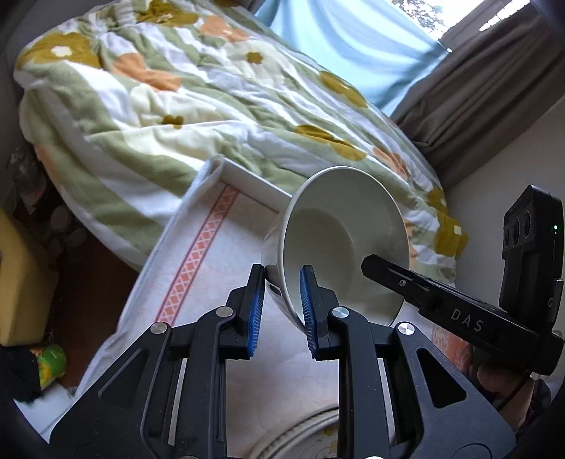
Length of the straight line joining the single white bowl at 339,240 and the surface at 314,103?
68.6 centimeters
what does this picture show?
A black gripper holding up a white bowl over a cloth-covered surface beside a bed with floral covers.
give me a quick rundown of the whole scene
A black gripper is holding a white bowl tilted on its side above a pale cloth with a red patterned stripe. Behind it is rumpled bedding with a green, orange and yellow floral print, with a light blue cloth and a dark curtain near a window. Another round dish is partly visible at the bottom edge.
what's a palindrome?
A palindrome is a word or phrase that reads the same forwards and backwards, like "level".
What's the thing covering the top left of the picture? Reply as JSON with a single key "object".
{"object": "floral bedding"}
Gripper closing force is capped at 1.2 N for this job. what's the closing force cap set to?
1.2 N
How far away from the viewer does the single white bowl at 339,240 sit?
16.7 centimeters
